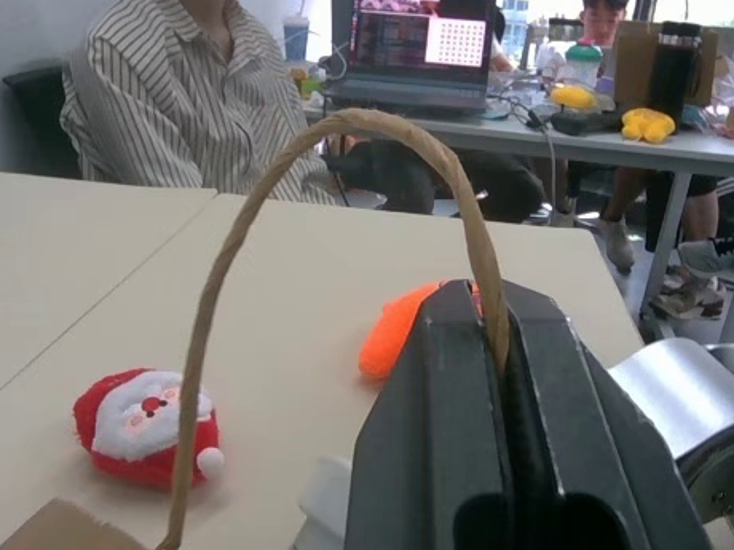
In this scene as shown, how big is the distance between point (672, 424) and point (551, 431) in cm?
18.8

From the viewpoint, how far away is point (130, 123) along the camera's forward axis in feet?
2.902

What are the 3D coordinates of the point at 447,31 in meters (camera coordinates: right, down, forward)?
(0.152, -0.460, 1.163)

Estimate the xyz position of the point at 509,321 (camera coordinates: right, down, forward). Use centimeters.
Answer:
(1.8, 0.6, 7.7)

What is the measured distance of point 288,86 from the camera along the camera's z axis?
1058mm

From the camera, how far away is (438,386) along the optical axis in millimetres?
67

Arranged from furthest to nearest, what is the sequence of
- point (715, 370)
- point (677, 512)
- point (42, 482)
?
point (42, 482) → point (715, 370) → point (677, 512)

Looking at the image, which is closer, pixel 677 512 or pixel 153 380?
pixel 677 512

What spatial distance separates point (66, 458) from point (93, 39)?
703 mm

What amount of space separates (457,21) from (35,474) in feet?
3.461

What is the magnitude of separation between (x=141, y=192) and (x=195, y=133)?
0.628 feet

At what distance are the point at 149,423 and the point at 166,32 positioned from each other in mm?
727

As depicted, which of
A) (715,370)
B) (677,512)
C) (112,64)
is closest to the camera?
(677,512)

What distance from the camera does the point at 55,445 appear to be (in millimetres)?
358

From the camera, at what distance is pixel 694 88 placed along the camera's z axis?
1078 mm

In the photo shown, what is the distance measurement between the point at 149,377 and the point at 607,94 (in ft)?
3.850

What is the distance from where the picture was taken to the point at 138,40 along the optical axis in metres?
0.884

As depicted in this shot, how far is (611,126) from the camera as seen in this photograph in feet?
3.606

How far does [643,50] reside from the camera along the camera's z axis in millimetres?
1096

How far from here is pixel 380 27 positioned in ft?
3.887

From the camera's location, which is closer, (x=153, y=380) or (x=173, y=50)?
(x=153, y=380)

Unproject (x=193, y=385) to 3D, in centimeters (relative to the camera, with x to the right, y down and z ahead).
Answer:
(-3.9, 2.5, 14.8)

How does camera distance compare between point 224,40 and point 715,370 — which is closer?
point 715,370
